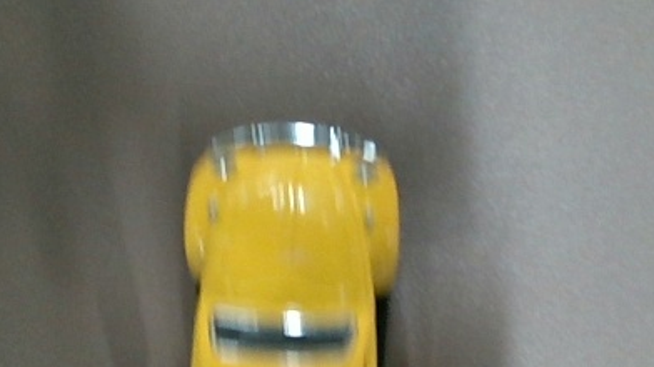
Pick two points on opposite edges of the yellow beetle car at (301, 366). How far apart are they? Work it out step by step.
Actual size ~ 3.8 cm
Edges: (192, 366), (377, 366)
Size in pixels = 377 - 192 = 185 px
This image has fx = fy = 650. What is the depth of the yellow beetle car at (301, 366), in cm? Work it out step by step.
Distance = focal length * actual size / size in pixels = 650 * 3.8 / 185 = 13.4 cm
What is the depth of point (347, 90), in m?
0.148
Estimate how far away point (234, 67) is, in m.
0.149
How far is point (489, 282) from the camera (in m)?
0.155
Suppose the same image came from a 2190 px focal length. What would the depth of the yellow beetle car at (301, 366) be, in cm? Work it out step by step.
Distance = focal length * actual size / size in pixels = 2190 * 3.8 / 185 = 45.0 cm
